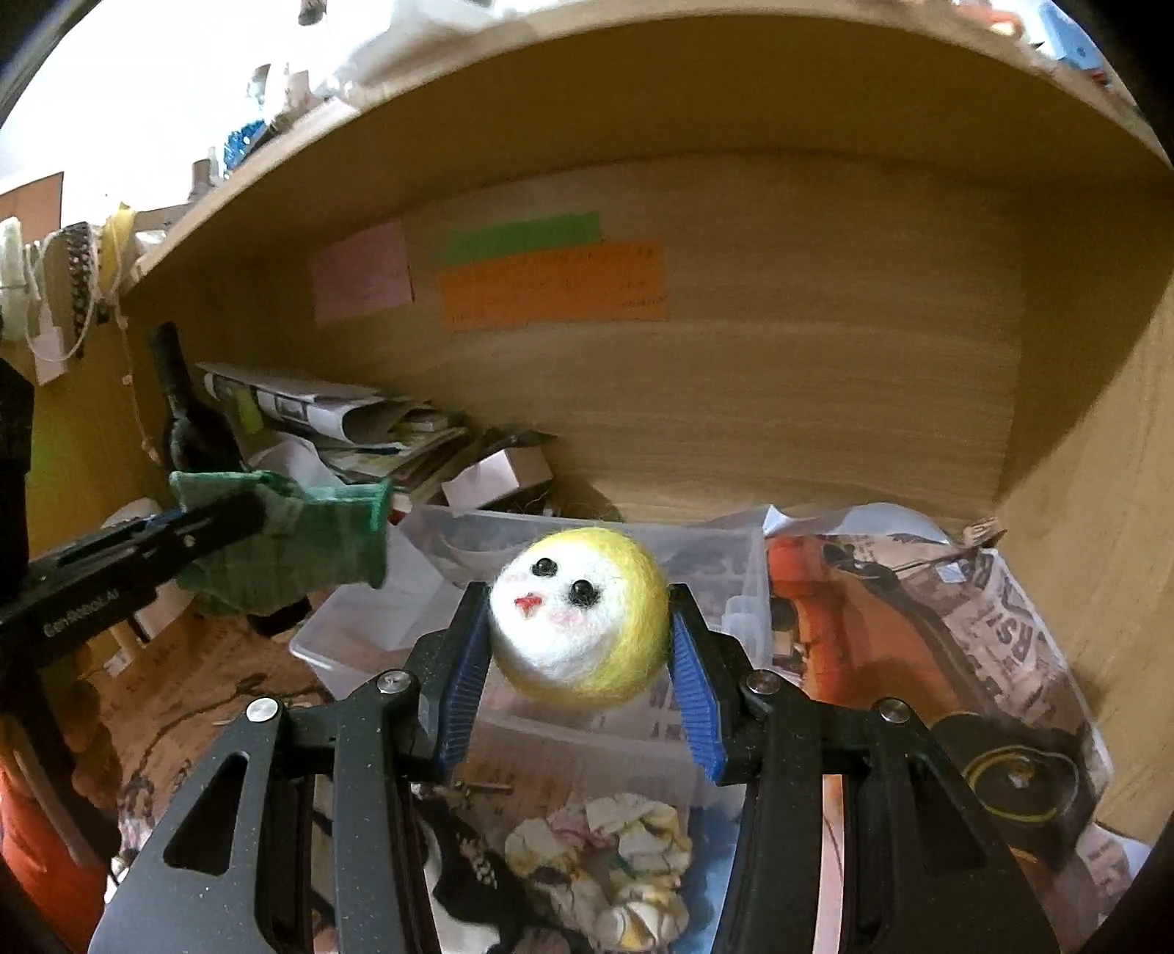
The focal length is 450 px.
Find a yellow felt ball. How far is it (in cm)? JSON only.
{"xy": [580, 613], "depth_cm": 9.7}
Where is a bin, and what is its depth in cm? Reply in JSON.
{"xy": [734, 588], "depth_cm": 30.3}
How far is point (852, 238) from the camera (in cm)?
24.7
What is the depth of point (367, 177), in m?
0.209
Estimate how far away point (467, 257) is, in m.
0.353
